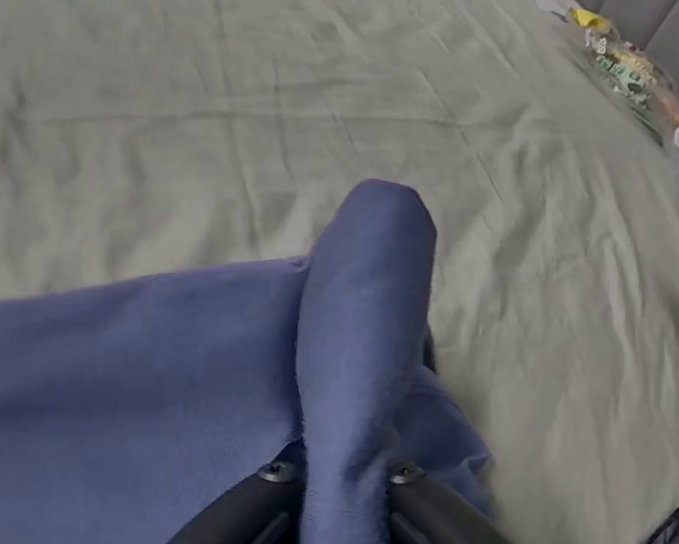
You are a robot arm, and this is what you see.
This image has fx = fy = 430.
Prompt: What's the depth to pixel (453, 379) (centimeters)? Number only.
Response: 23.5

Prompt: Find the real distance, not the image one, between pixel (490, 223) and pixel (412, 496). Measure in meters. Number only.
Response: 0.263

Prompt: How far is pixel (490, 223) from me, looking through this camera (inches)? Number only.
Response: 12.2

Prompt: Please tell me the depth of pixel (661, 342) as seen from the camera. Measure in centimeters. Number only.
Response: 29.9

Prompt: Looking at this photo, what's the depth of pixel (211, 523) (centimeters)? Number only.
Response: 7.2

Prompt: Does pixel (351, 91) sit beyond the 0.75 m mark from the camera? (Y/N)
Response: N

